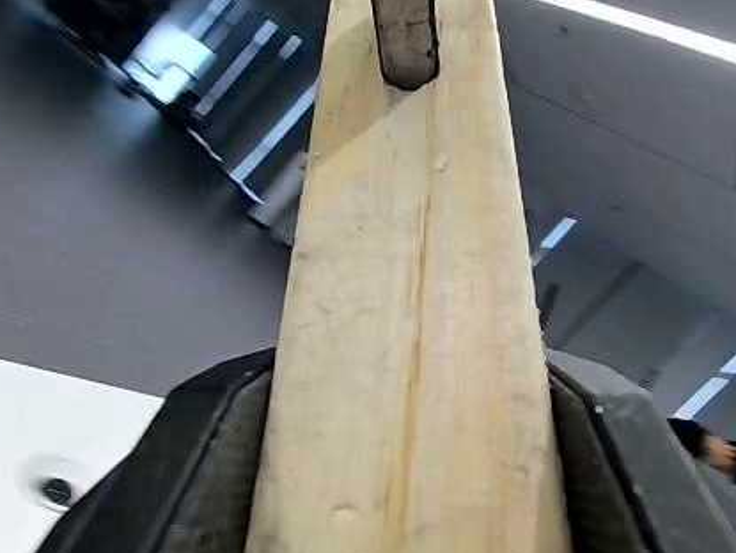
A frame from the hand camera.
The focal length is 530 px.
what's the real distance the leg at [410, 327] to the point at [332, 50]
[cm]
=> Roughly 6.7 cm
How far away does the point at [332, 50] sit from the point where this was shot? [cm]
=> Roughly 11.7 cm
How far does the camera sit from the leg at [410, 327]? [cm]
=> Roughly 7.8 cm
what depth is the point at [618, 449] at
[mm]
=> Roughly 55 mm
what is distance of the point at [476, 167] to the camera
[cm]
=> Roughly 9.3 cm
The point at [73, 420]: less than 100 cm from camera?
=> Yep
